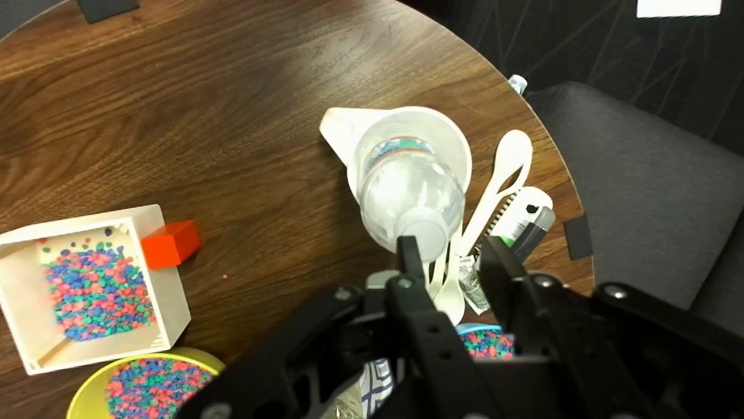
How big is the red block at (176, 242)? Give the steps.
Actual span ≈ 5.8 cm
Edges: (143, 252), (198, 237)
Apparent span = √((198 − 143)² + (252 − 237)²) = 57 px
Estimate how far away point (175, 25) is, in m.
0.403
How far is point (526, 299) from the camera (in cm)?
12.3
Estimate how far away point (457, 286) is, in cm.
47.8
